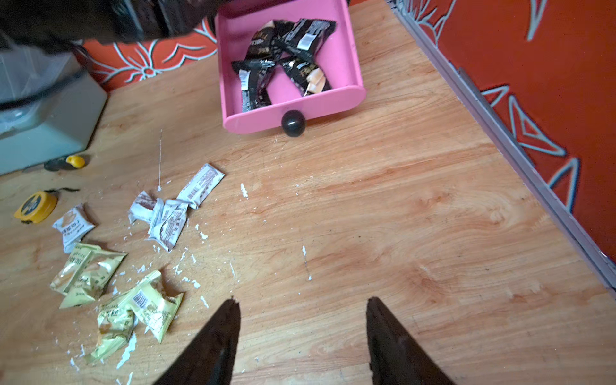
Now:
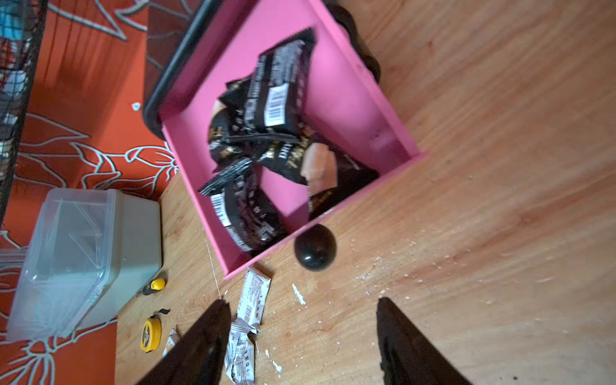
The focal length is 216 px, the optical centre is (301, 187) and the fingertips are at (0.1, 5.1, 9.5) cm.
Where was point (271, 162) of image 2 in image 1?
[289, 68]
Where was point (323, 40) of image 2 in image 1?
[338, 32]
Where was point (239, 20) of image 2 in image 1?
out of view
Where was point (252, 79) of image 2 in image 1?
[295, 24]
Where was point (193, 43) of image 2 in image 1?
out of view
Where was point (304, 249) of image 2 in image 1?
[289, 119]
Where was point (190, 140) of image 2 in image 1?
[226, 36]
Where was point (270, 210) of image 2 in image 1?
[267, 102]
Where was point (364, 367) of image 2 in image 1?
[278, 234]
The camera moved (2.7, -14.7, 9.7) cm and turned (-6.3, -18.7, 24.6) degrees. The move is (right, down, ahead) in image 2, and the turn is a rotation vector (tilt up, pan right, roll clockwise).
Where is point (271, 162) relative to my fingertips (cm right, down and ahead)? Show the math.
Same point in image 1: (289, 68)
Lens distortion: small, but non-square pixels can throw off triangulation
Depth by eye ~ 15.2 cm
Right of the camera = (x - centre x) * depth / focal length = (271 - 301) * 15.2 / 216 = -2.1 cm
Down from the camera = (y - centre y) * depth / focal length = (162 - 187) * 15.2 / 216 = -1.8 cm
Offset = (right, down, depth) - fingertips = (-2.1, -1.8, 15.2) - (0.1, 5.1, 9.5) = (-2.2, -6.9, 5.7) cm
Between the fingers? no
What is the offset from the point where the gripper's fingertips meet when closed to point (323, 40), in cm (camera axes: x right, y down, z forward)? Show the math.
Same point in image 1: (338, 32)
Lens distortion: small, but non-square pixels can throw off triangulation
Depth by eye ~ 15.3 cm
Right of the camera ~ 1.6 cm
Down from the camera ~ -9.7 cm
Offset = (right, down, depth) - fingertips = (1.6, -9.7, 15.3) - (0.1, 5.1, 9.5) = (1.5, -14.8, 5.8) cm
Between the fingers? no
